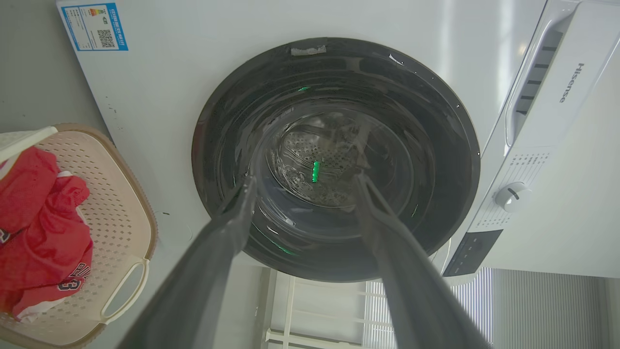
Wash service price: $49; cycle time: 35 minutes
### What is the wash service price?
The wash service price is $49.

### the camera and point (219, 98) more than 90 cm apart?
nope

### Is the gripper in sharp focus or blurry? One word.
Blurry

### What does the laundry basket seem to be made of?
Molded plastic

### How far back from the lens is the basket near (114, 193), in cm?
41.4 cm

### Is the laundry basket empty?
No, there is red clothing in it.

